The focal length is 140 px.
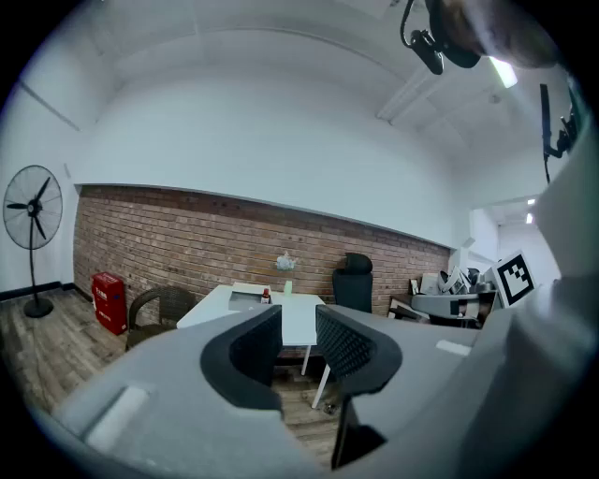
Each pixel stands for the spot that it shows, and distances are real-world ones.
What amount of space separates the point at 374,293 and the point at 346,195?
3.264 ft

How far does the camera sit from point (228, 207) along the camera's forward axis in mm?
1038

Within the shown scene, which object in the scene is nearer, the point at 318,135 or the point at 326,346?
the point at 326,346

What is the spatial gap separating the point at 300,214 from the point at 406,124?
1.956m

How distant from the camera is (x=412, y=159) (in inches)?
51.52

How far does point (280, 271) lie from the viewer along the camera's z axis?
3.598 feet

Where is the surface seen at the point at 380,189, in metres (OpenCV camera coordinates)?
(0.763, -0.442, 1.163)

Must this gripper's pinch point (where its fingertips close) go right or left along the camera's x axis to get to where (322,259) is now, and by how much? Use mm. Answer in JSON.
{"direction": "right", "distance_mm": 198}

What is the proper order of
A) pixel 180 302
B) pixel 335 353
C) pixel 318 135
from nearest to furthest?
pixel 335 353 → pixel 180 302 → pixel 318 135

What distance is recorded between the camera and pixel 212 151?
892 mm

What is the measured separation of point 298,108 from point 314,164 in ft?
2.089

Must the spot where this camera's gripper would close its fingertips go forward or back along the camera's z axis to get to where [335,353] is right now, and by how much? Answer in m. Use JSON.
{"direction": "back", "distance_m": 0.028}

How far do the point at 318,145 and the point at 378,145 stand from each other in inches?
27.66

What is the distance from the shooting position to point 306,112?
105.6 centimetres

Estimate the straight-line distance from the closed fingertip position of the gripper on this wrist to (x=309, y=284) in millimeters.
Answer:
1088

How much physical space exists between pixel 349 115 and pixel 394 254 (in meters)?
1.553

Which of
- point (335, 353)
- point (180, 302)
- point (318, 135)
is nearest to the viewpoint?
point (335, 353)

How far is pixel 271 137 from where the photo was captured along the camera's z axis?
3.231 ft

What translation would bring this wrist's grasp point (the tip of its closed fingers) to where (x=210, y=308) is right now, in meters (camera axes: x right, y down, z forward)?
(-0.465, 0.319, 0.511)

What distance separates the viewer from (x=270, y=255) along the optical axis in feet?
3.566

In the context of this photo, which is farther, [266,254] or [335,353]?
[266,254]

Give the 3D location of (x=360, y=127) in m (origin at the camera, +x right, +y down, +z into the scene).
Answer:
(0.647, -1.129, 1.170)

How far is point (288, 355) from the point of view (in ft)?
3.573

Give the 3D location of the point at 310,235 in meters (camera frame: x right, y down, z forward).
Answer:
(0.101, -0.015, 1.158)

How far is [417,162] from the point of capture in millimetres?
1332

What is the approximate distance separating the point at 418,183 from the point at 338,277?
1481 millimetres
